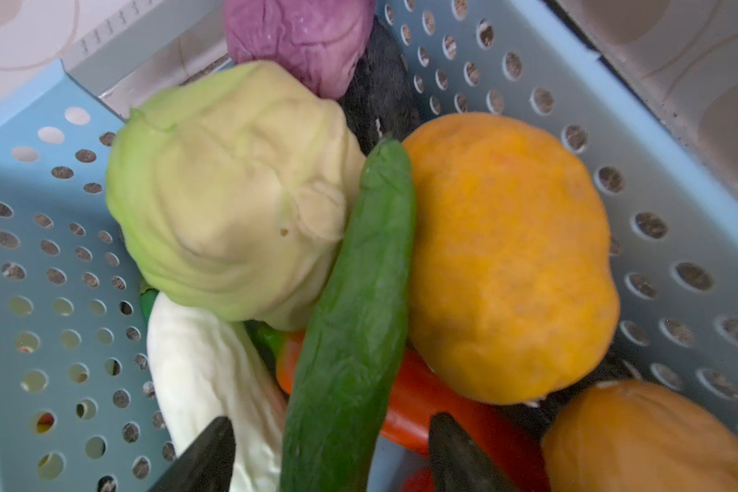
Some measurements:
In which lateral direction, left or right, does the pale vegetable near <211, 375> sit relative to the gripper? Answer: I'd say left.
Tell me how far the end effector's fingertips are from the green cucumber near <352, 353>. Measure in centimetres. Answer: I estimate 3.5 centimetres.
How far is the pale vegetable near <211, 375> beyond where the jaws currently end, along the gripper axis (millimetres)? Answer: Roughly 24 millimetres ahead of the tips.
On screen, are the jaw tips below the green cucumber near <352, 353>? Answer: Yes.
